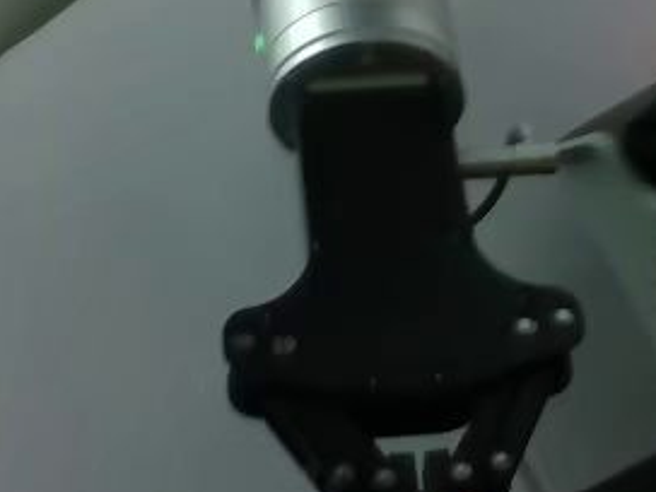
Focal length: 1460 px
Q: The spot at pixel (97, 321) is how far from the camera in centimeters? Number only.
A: 78.5
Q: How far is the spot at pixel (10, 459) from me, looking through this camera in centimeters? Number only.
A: 80.1
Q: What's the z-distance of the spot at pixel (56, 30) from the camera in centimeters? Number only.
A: 76.1
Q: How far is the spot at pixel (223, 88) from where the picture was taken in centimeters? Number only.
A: 76.8
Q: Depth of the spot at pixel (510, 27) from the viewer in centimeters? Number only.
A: 78.5
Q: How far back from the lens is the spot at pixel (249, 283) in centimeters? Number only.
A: 78.1
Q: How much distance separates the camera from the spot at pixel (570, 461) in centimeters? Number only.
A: 82.1
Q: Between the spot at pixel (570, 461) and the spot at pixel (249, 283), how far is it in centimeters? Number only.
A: 20.9
